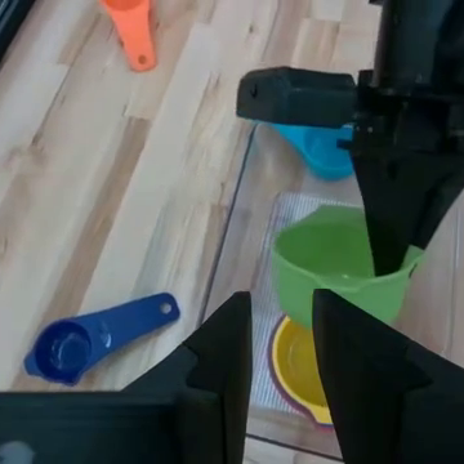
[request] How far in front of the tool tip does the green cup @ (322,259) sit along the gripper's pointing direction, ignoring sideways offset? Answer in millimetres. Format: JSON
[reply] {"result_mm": 134}
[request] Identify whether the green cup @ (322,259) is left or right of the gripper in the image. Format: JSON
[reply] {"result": "right"}
